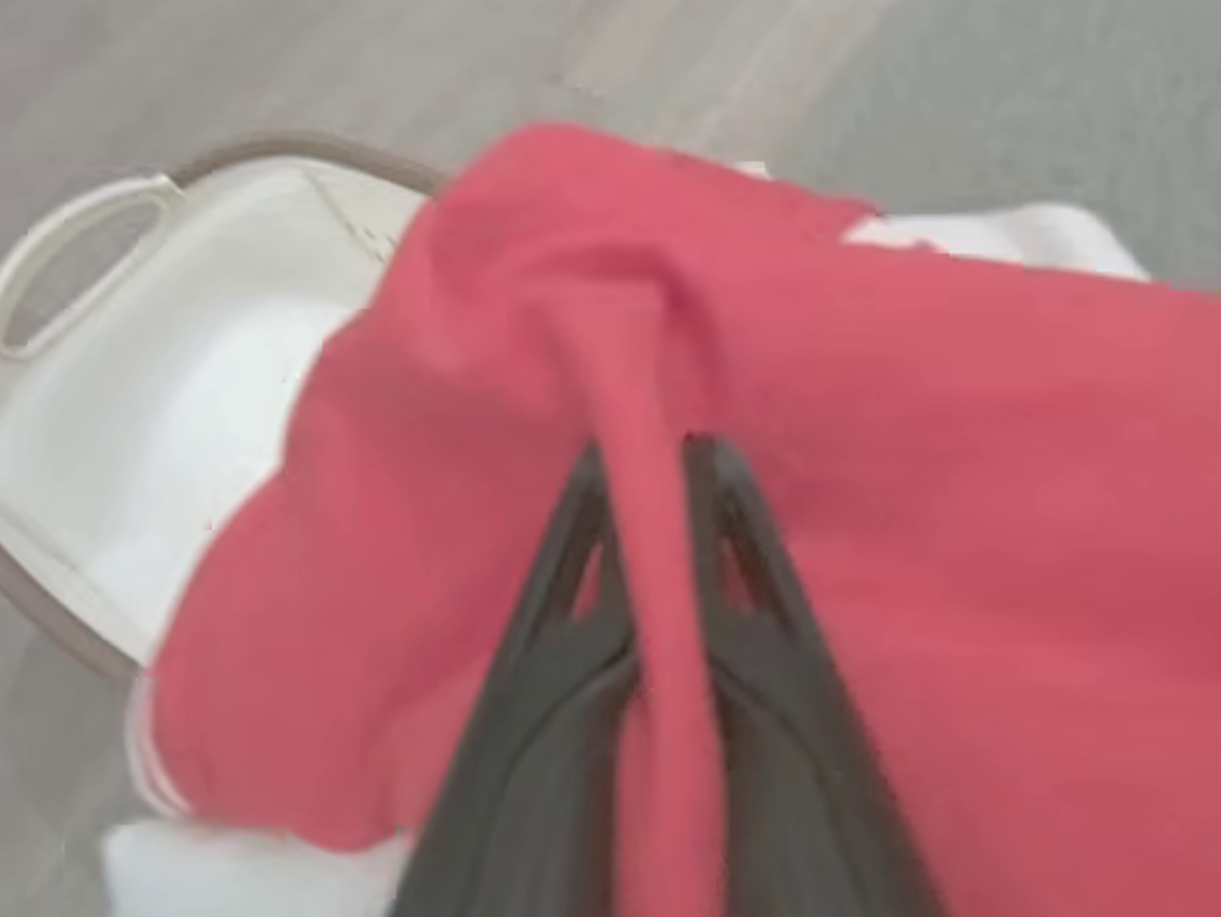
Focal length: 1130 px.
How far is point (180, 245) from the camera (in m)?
0.55
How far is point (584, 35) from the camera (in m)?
0.81
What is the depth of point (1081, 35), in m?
0.22
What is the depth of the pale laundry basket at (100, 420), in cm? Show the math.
Actual size ≈ 24.2 cm
Opposite edges: (0, 590), (268, 138)
Size in the image = √((268 - 0)² + (590 - 138)²) = 525 px
Depth = focal length · actual size / size in the image = 1130 · 24.2 / 525 = 52.1 cm
